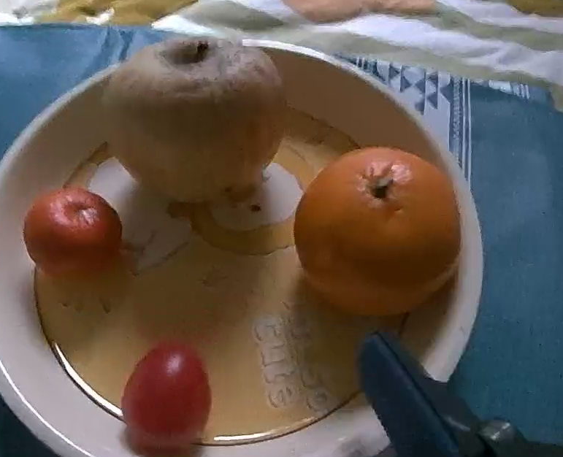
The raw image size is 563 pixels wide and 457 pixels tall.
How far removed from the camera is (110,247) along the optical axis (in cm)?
16.2

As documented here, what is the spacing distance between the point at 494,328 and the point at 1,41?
14.50 inches

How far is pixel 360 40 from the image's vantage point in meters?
0.574

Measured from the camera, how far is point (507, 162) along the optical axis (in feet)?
0.705

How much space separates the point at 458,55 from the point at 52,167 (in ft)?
1.818

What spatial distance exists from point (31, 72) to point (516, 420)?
13.03 inches

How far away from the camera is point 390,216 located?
0.137 metres

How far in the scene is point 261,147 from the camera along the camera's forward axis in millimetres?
164

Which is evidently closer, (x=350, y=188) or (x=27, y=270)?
(x=350, y=188)

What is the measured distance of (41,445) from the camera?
5.52 inches

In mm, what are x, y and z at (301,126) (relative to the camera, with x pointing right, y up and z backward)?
(11, 50, -218)

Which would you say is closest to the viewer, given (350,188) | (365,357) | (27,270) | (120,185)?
(365,357)

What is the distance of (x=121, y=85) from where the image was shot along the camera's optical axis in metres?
0.155

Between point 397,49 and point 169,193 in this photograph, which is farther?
point 397,49

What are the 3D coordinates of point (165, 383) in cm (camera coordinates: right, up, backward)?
(-3.3, -4.7, -12.6)

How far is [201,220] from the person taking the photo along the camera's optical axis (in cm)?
19.1

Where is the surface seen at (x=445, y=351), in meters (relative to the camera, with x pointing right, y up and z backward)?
(0.056, -0.040, -0.137)

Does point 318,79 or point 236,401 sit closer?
point 236,401

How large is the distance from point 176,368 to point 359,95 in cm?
14.5

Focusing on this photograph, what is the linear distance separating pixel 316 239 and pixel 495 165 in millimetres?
126

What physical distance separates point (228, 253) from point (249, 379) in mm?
53

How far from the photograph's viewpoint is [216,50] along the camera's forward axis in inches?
6.35

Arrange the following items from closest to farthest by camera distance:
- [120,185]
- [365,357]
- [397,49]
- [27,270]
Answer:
[365,357] → [27,270] → [120,185] → [397,49]
